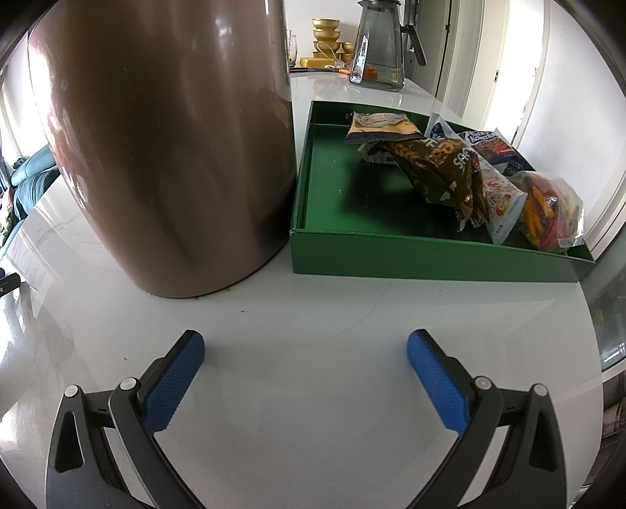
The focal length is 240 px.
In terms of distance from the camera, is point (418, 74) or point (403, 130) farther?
point (418, 74)

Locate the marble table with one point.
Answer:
[304,313]

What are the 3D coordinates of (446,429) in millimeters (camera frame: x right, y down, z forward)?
(71, 85, 84)

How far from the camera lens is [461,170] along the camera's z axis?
13.2cm

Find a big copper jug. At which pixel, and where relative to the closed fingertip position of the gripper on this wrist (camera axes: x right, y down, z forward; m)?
(168,149), offset (-0.050, -0.076, -0.061)

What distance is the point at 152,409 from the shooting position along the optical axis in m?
0.055

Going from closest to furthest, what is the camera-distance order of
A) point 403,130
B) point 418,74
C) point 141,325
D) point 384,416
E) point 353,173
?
point 384,416 → point 141,325 → point 403,130 → point 353,173 → point 418,74

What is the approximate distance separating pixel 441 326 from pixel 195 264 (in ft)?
0.452

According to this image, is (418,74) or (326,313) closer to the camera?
(326,313)

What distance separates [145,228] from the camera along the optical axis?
3.42 inches

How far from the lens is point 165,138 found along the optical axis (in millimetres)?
65

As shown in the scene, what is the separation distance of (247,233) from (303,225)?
4.6 centimetres

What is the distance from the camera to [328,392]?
10.0 cm

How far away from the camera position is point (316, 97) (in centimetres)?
34.9

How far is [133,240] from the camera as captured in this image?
9.0 cm

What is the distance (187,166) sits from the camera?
7.7cm

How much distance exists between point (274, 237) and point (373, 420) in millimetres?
113

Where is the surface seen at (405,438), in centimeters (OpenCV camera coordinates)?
(4.7, 8.4, 8.4)

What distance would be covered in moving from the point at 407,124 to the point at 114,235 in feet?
0.682
